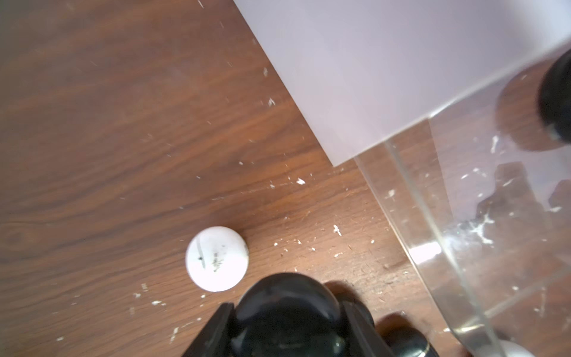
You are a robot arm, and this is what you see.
[request] Give the range difference of pixel (51, 344) relative to pixel (457, 164). Give it in meters. Number only.
[reply] 0.025
[request] Can you measure pixel (457, 164) to pixel (269, 292) in meters? Number only.
[reply] 0.180
[request] Range to pixel (509, 88) in meters? Number only.
[reply] 0.160
[request] How far does pixel (269, 292) lie from the point of view of this shot in meters? Number only.
[reply] 0.080
[request] What is the distance between the camera and pixel (261, 41) in meters? Number only.
[reply] 0.164
[request] What's the range from the camera to pixel (69, 212) in meters? Number only.
[reply] 0.181
